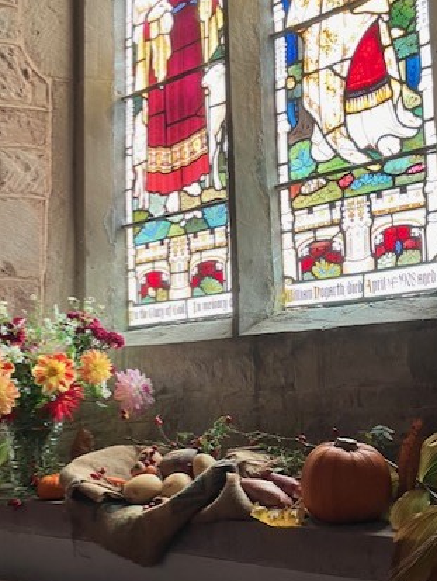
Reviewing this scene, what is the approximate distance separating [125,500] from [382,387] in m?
0.79

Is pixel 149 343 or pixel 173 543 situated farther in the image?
pixel 149 343

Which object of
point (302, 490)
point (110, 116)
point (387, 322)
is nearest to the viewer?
point (302, 490)

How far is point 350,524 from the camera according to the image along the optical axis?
1.78 m

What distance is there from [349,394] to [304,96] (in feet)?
3.42

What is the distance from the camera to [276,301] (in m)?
2.84

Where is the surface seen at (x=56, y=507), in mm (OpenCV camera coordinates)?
(-445, 596, 2314)

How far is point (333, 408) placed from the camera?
2509mm

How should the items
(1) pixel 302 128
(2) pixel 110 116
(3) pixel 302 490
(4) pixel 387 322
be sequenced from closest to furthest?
(3) pixel 302 490
(4) pixel 387 322
(1) pixel 302 128
(2) pixel 110 116

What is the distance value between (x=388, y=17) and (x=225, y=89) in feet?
1.99

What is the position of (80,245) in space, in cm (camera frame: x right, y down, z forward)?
(-53, -17, 329)

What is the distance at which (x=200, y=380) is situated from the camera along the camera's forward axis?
2.82 m

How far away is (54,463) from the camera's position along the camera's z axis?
2670 millimetres

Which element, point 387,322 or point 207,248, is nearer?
point 387,322

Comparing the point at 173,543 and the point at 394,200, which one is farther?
the point at 394,200

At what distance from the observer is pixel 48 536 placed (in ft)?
7.60

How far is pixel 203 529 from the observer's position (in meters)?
1.94

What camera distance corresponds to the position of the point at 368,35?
2.78m

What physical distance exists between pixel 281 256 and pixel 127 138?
941mm

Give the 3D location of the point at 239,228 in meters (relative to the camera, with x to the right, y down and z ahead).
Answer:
(0.07, -0.20, 2.86)

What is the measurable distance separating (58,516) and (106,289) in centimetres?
115

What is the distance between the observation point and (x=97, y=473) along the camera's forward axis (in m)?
2.33

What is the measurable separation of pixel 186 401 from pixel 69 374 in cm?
48
